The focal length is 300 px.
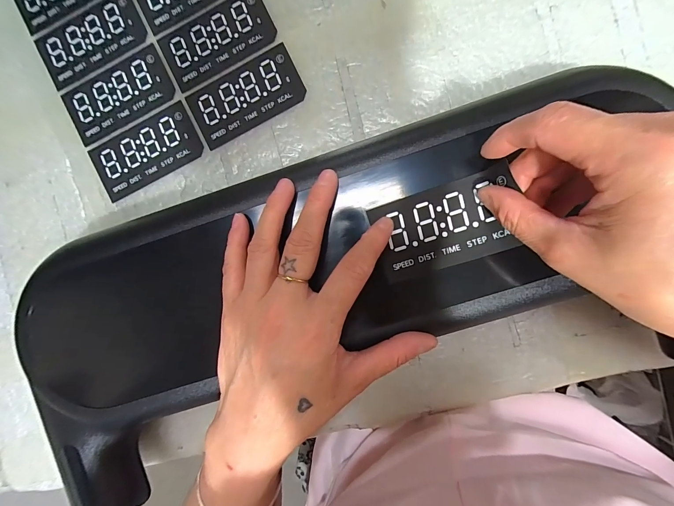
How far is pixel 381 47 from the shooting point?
9.32 inches

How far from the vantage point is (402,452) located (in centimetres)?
22.3

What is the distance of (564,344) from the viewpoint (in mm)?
233

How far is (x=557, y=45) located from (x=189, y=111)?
29.1 cm

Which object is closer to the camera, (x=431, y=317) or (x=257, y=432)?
(x=257, y=432)

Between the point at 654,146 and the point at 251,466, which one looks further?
the point at 251,466

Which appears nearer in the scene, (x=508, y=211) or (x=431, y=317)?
(x=508, y=211)

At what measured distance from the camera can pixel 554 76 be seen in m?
0.191

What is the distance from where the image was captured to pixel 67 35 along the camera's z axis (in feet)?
0.842

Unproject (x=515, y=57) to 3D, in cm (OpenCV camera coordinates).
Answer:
(13.6, -14.9, 23.0)

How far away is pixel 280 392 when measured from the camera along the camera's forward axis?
16.0 centimetres

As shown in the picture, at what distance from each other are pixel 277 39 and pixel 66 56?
7.22 inches

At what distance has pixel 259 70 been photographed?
24.4 centimetres

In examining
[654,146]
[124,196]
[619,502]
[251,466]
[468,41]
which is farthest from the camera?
[124,196]

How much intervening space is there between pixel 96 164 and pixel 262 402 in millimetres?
245

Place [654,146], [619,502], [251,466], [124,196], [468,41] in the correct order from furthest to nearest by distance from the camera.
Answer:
[124,196] → [468,41] → [251,466] → [619,502] → [654,146]

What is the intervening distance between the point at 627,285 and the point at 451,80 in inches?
7.33

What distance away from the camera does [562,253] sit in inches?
5.51

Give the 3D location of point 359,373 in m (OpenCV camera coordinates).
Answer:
(0.013, 0.070, 0.177)

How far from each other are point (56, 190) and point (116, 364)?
163 millimetres

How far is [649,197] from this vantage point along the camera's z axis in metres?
0.106

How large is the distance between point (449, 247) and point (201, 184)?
201 millimetres

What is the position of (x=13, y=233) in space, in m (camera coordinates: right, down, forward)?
(-0.289, -0.018, 0.271)
